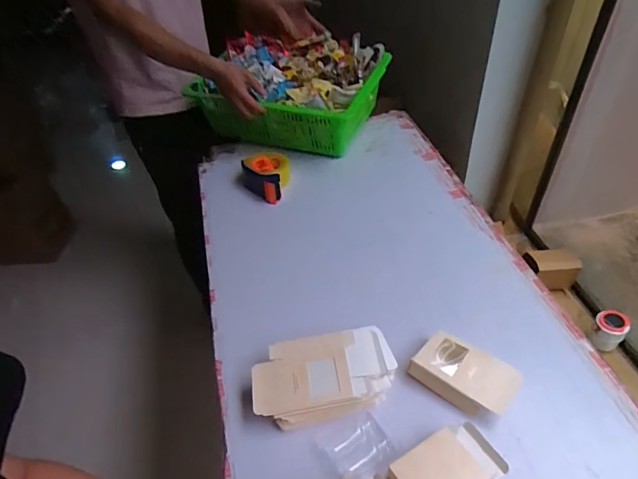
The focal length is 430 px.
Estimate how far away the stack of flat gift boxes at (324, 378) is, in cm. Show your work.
Edge pixels: (250, 392), (397, 364)
True size ≈ 24.6 cm
Size in the image = √((397 − 250)² + (392 − 364)²) = 150 px
Depth = focal length × true size ÷ size in the image = 430 × 24.6 ÷ 150 = 70.5 cm
